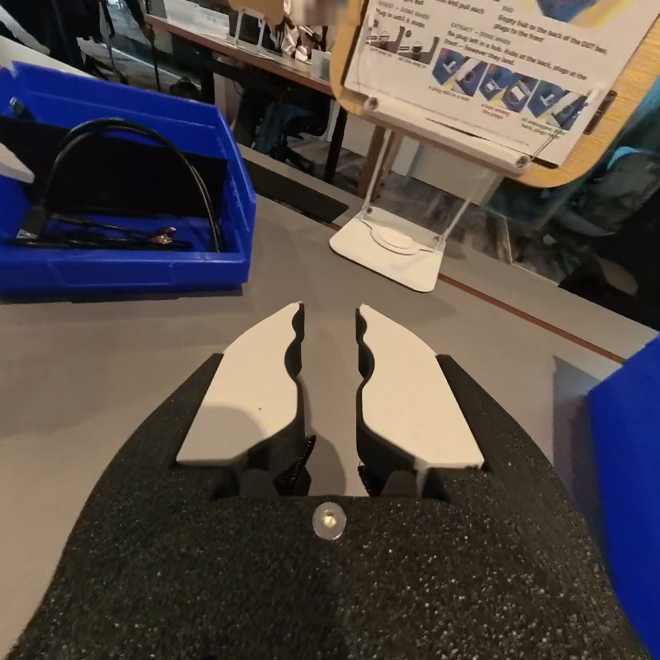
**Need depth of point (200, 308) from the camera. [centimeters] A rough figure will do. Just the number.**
27

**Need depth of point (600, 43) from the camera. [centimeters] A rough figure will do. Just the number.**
28

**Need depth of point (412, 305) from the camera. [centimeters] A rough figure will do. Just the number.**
36

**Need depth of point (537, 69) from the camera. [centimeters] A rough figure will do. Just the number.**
30

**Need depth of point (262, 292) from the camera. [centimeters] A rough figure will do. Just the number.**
30

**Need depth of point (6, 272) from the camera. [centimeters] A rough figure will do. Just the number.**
20

